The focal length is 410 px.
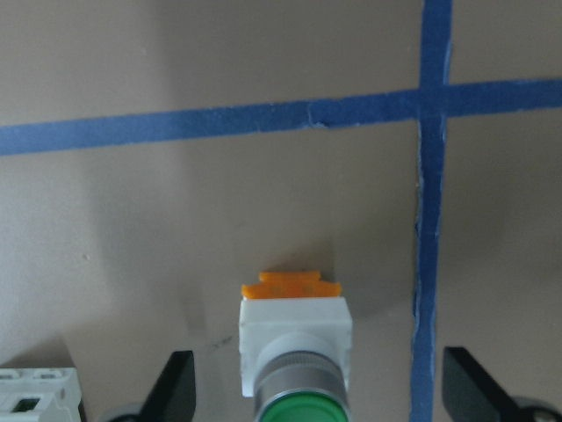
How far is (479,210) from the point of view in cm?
15.5

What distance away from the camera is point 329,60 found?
0.134m

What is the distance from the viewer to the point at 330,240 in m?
0.157

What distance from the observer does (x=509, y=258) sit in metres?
0.163

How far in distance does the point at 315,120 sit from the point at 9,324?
147 mm

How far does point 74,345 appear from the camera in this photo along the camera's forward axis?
0.554 ft

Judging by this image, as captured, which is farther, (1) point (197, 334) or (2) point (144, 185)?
(1) point (197, 334)

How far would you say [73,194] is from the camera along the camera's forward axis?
14.6cm

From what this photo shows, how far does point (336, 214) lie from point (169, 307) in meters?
0.077

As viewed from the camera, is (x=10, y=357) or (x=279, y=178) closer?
(x=279, y=178)

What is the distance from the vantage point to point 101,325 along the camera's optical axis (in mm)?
166

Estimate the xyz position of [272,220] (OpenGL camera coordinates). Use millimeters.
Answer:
(-5, -4, -153)

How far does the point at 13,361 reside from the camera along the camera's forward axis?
170 mm

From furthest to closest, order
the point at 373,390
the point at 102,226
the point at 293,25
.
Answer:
the point at 373,390, the point at 102,226, the point at 293,25

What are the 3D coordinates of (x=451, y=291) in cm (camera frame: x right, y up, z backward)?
(6.8, -3.4, -16.7)

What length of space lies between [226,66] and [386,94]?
0.055m

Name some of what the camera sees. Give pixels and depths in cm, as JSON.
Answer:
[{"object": "brown paper-covered table", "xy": [176, 229], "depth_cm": 15.3}, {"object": "white circuit breaker", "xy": [36, 396], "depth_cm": 15.6}, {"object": "button", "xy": [296, 352], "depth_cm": 12.1}]
